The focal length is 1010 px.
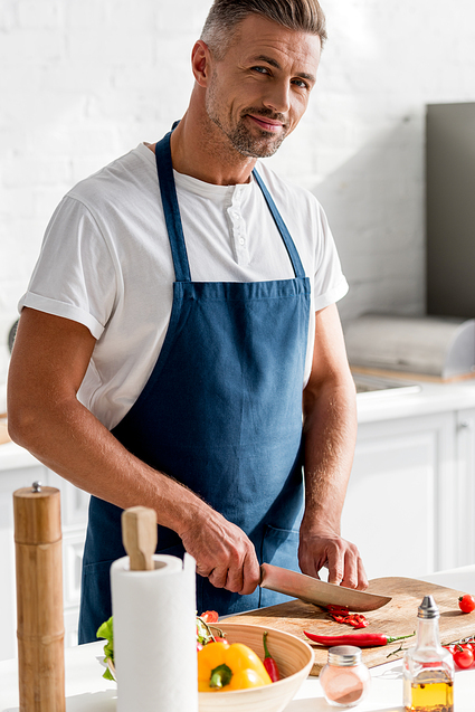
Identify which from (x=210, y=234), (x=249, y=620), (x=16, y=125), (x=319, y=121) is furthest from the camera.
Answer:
(x=319, y=121)

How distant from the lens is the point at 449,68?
146 inches

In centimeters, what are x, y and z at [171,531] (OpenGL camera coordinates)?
(-11, -29, -165)

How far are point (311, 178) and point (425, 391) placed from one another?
870 millimetres

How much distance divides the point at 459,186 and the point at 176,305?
7.07 ft

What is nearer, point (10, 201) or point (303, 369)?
point (303, 369)

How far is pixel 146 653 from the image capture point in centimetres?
96

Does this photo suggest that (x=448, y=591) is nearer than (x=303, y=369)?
Yes

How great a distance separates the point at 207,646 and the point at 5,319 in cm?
198

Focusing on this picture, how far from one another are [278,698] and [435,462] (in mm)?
2069

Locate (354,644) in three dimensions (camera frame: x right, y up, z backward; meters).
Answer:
(0.16, -0.39, -1.35)

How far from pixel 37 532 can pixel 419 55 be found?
9.94ft

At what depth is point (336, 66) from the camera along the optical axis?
345 cm

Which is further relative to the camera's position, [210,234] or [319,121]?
[319,121]

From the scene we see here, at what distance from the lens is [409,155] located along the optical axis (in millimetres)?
3671

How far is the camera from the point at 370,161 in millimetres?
3582

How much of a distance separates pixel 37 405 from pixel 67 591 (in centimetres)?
118

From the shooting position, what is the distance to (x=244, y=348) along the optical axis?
173 cm

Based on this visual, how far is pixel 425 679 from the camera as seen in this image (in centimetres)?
115

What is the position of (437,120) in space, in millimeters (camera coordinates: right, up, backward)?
(723, 853, -3621)

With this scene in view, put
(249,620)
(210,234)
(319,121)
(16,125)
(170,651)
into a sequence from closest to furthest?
(170,651)
(249,620)
(210,234)
(16,125)
(319,121)

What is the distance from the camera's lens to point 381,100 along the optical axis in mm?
3572

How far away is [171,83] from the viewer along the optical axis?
3.13 metres
